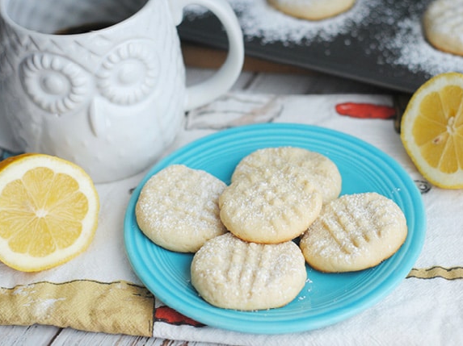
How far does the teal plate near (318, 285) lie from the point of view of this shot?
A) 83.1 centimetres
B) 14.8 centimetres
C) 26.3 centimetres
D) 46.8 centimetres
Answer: D) 46.8 centimetres
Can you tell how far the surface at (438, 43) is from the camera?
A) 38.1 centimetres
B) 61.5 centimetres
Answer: B) 61.5 centimetres
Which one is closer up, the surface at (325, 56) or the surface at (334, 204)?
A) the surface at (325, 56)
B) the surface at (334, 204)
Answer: B) the surface at (334, 204)
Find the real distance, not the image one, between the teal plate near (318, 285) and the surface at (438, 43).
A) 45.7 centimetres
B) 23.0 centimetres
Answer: B) 23.0 centimetres
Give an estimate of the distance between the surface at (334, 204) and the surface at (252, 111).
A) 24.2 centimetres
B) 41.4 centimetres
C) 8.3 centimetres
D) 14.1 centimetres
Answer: D) 14.1 centimetres
